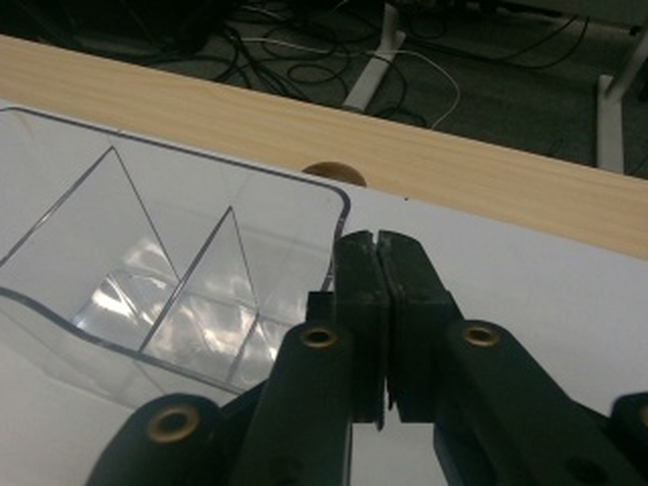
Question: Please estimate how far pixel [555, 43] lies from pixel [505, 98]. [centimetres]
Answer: 42.5 cm

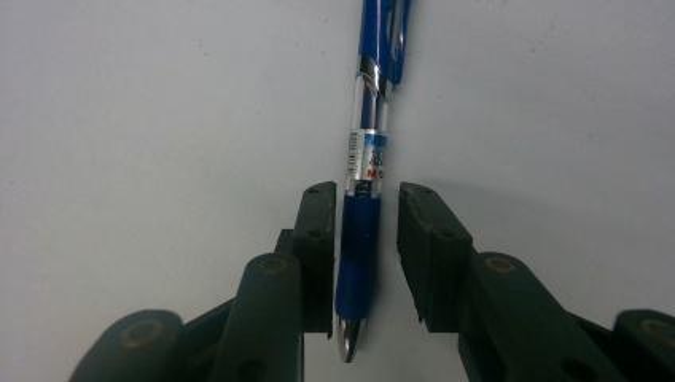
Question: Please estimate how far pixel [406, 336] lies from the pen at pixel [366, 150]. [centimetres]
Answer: 6.3 cm

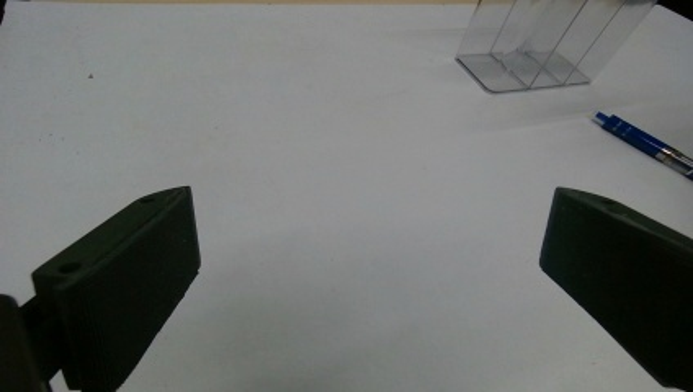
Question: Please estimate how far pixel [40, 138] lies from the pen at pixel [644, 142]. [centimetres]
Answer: 41.3 cm

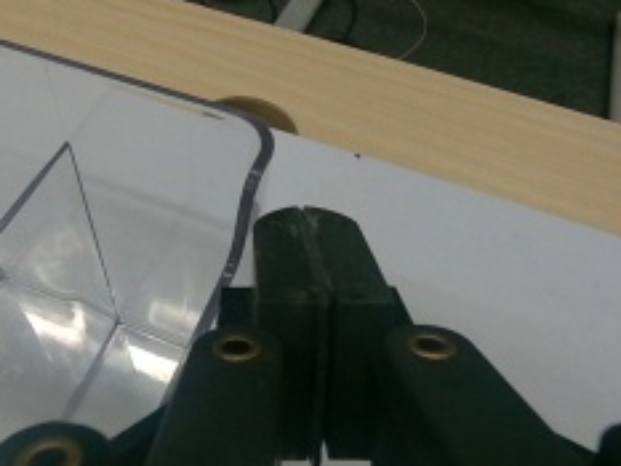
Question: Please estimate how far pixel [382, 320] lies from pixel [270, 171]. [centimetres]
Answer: 14.9 cm

